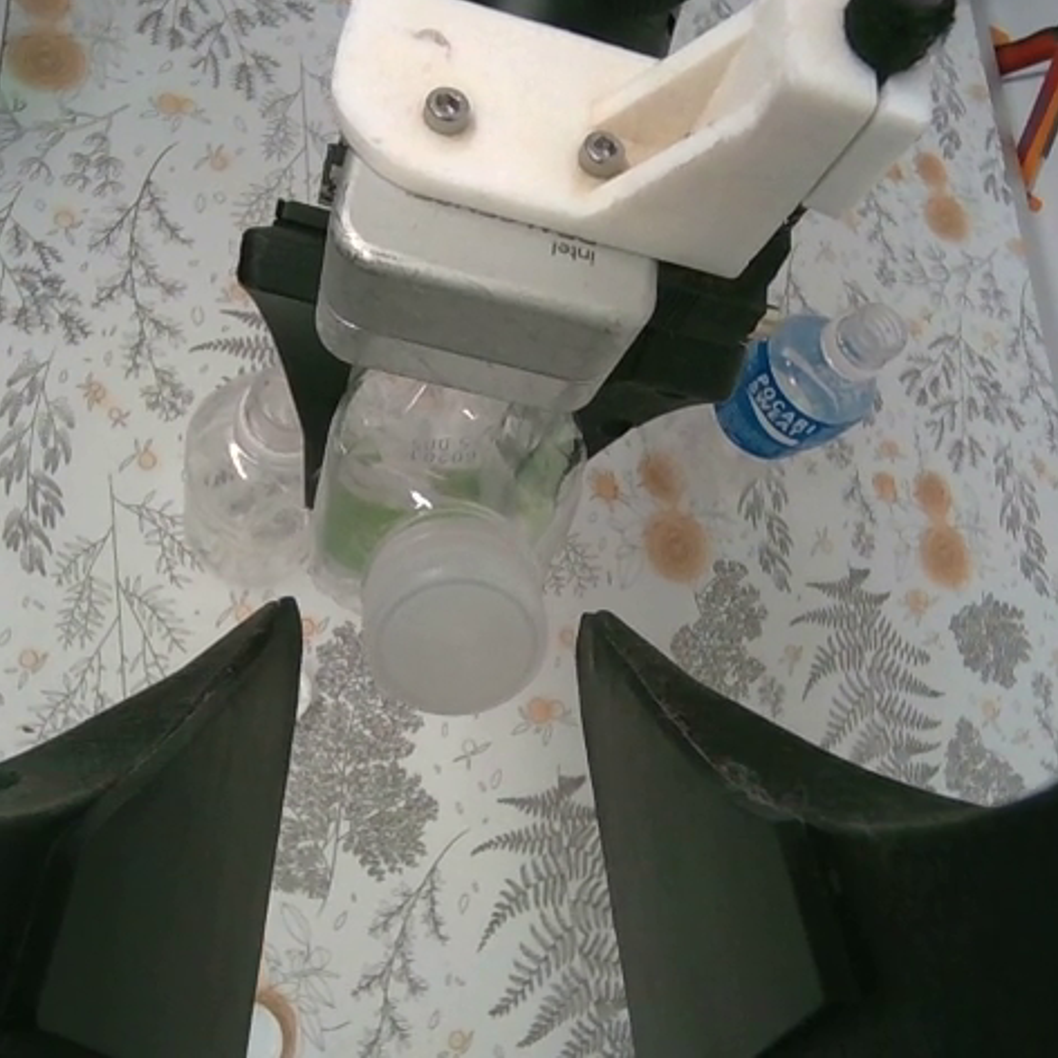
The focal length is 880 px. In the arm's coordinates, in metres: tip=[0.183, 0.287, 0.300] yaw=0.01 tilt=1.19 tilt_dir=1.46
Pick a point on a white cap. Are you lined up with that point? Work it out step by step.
White cap: at (447, 622)
Spot straight below the gripper: (437, 629)
Offset right in the image ≈ 0.000 m
Offset up in the image ≈ 0.001 m
Image right, in the arm's axes = (cos(yaw), sin(yaw)) = (cos(0.01), sin(0.01)) = (1.000, 0.010)
Image up, in the arm's axes = (-sin(yaw), cos(yaw)) = (-0.010, 1.000)
Move = offset right * image right + offset up * image up = 0.000 * (1.000, 0.010) + 0.001 * (-0.010, 1.000) = (0.000, 0.001) m
New position = tip + move = (0.183, 0.287) + (0.000, 0.001) = (0.183, 0.288) m
Distance to move = sqrt(0.000^2 + 0.001^2) = 0.001 m
Lined up (within 0.02 m)? 0.001 < 0.02, so yes
